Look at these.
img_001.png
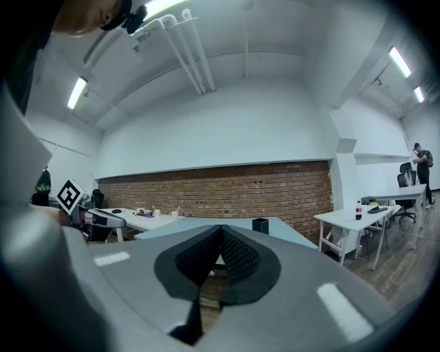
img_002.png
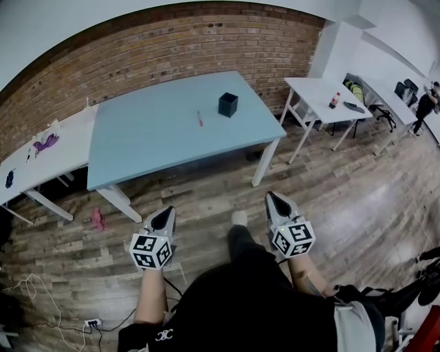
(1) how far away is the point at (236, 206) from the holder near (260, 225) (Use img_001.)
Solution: 0.6 metres
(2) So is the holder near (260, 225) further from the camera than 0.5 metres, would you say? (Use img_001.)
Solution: yes
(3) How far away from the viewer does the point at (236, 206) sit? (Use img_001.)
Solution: 1.2 metres
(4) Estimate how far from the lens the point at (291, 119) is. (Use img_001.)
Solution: 1.1 metres
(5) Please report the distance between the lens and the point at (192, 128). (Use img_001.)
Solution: 1.4 metres
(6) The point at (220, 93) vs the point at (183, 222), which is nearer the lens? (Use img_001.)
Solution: the point at (183, 222)
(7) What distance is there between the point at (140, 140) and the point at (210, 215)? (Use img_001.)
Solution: 1.8 metres
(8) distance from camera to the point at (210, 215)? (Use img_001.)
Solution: 1.2 metres
